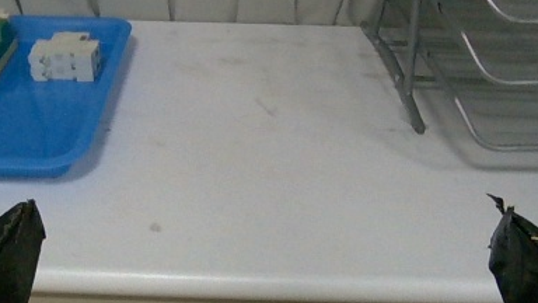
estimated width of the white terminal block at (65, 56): 8 centimeters
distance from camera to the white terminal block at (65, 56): 65 centimeters
